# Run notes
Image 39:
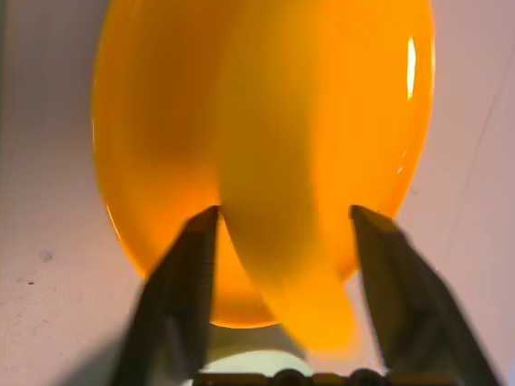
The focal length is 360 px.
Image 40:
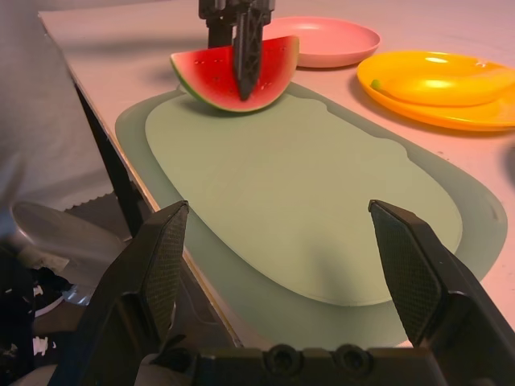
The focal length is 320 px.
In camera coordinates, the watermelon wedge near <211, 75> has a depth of 303 mm.
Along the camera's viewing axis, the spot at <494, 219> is 222 mm out.
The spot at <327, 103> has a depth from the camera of 345 mm.
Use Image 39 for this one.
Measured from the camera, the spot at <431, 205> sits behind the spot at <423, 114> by 62 mm.
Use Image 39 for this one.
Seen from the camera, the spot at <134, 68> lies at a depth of 114 mm.
